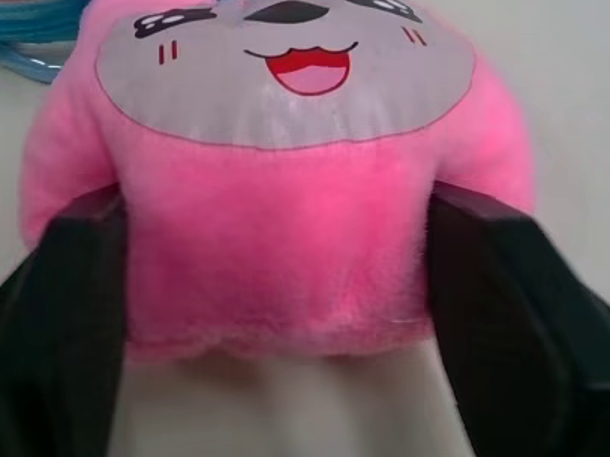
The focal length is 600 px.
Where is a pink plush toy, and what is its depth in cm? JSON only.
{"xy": [273, 131], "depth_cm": 7.9}
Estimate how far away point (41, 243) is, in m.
0.072
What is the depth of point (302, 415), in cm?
10.3
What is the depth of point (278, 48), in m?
0.089
